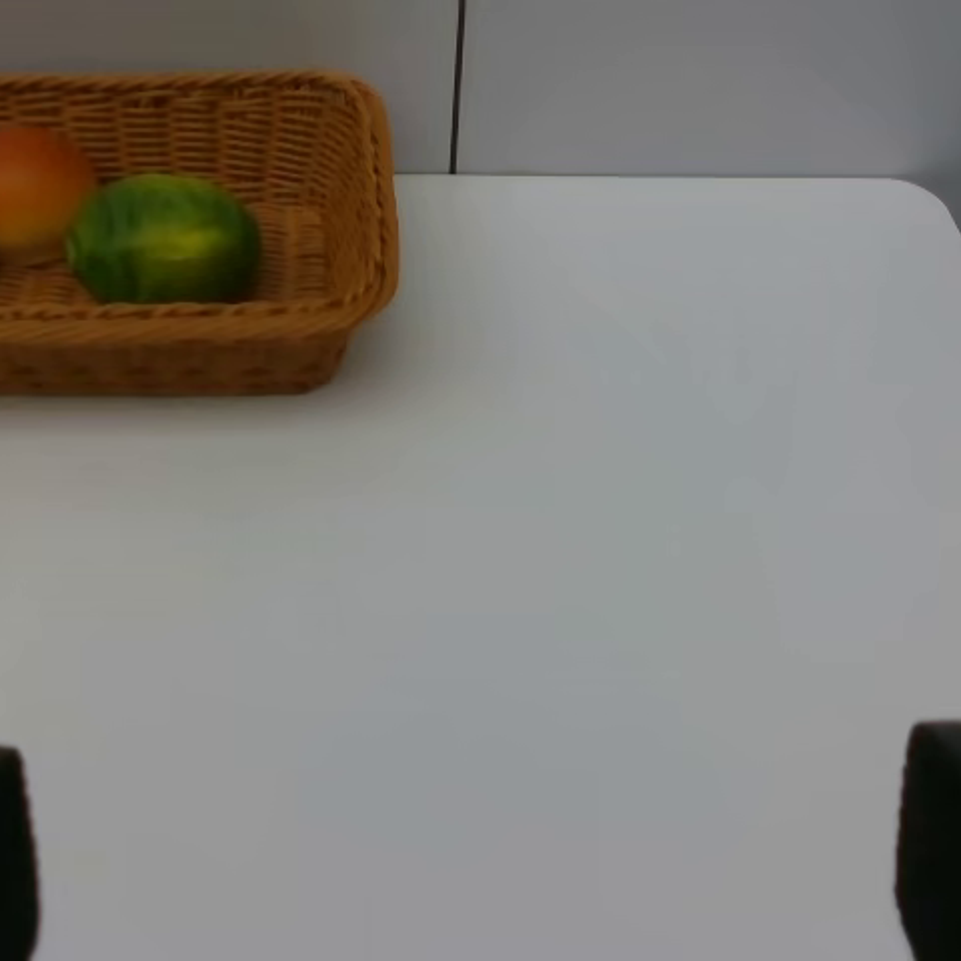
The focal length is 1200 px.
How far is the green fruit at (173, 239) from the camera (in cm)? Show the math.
Actual size ≈ 8.4 cm
Opposite edges: (67, 239), (259, 239)
Size in pixels = 259 − 67 = 192 px
Depth = focal length × actual size / size in pixels = 1200 × 8.4 / 192 = 52.5 cm
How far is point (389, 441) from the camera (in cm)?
52.9
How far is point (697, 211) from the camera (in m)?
0.660
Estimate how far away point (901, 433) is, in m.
0.541
